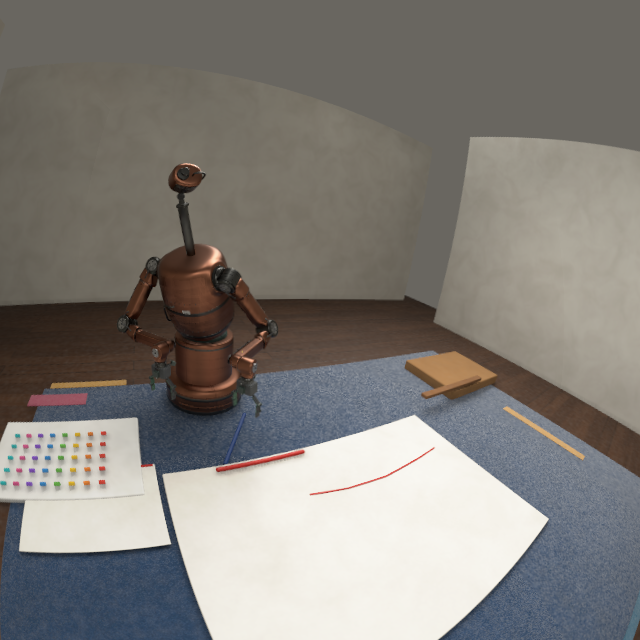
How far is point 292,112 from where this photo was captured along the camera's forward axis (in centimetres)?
354.9

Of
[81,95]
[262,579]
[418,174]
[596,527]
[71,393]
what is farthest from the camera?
[418,174]

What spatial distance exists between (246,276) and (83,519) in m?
3.59

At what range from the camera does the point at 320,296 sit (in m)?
4.87

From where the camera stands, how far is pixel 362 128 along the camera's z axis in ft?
13.54

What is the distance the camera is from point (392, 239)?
5.20m

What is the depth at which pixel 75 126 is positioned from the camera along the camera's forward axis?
228.7 centimetres

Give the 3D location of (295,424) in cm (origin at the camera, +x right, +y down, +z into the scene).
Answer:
(-15.4, 65.7, 187.9)

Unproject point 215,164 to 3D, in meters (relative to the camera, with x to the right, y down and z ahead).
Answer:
(-1.291, -1.922, 3.368)

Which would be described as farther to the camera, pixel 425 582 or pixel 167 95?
pixel 167 95

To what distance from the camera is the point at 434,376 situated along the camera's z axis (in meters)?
2.62

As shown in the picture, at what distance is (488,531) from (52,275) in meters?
4.67

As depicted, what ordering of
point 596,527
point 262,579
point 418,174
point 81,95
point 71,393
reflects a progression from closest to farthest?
point 262,579
point 596,527
point 71,393
point 81,95
point 418,174

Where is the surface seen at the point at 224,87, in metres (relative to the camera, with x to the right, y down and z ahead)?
(-1.191, -2.899, 2.996)

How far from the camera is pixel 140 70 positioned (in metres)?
2.39

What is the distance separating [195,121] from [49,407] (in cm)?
338.2

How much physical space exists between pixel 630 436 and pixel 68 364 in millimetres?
5342

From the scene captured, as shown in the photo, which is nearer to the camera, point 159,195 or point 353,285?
point 159,195

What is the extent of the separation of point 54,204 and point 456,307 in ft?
18.23

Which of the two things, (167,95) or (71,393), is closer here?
(71,393)

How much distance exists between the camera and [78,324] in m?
2.54

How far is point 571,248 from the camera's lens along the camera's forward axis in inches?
108.63

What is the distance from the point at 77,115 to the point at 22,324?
2.42m
